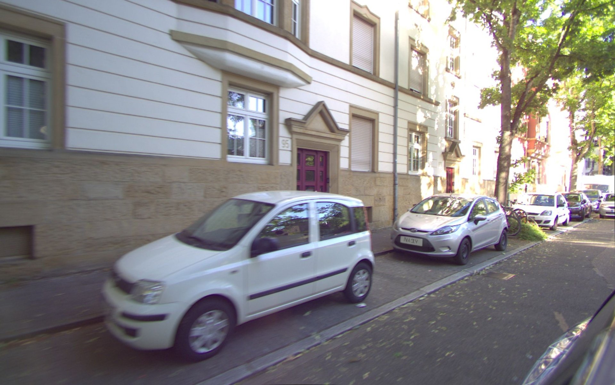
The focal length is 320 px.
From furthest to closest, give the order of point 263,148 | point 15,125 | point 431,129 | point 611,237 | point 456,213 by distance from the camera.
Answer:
point 431,129 → point 611,237 → point 263,148 → point 456,213 → point 15,125

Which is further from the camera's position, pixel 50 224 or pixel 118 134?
pixel 118 134

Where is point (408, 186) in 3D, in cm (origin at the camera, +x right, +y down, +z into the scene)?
(398, -8, 1206)

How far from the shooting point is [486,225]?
739 centimetres

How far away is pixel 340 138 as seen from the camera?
942cm

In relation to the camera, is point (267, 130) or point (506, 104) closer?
point (267, 130)

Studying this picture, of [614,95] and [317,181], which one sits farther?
[614,95]

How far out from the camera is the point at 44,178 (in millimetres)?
4918

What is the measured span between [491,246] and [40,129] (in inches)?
411

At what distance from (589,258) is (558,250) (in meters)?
1.09

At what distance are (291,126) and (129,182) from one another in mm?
3995

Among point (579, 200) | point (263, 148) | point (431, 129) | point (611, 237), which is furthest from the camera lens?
point (579, 200)

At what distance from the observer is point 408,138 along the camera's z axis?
1217 centimetres

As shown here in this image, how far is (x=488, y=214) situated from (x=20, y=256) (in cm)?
921

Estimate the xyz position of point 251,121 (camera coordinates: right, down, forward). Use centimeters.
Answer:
(-132, -166, 818)

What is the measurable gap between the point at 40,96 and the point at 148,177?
199 cm

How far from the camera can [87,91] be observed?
5336 mm

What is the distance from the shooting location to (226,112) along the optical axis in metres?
7.06

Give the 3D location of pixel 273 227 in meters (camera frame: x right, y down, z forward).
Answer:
(-0.44, 0.55, 4.65)

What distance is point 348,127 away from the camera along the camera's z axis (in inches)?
385

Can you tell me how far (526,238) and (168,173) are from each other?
10.6m

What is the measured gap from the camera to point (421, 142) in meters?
13.2

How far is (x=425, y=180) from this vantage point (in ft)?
42.5
